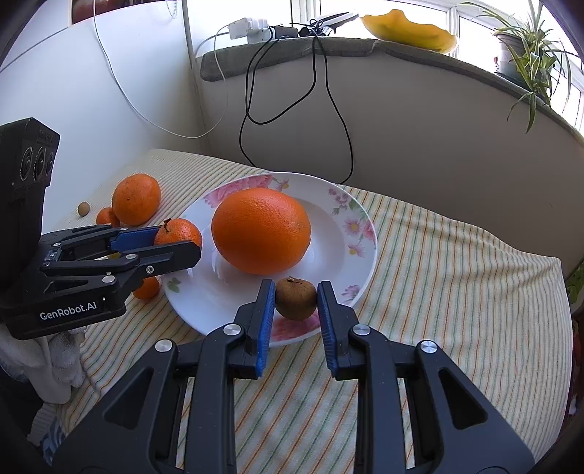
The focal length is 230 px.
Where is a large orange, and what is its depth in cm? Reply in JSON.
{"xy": [261, 229], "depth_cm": 14.2}
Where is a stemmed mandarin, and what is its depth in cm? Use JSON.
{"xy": [179, 233], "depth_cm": 13.8}
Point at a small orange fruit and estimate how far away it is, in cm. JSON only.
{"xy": [147, 287], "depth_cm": 16.1}
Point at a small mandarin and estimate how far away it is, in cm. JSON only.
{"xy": [107, 216], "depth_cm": 22.1}
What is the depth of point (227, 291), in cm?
16.4
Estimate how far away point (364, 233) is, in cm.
17.1
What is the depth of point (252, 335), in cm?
7.4
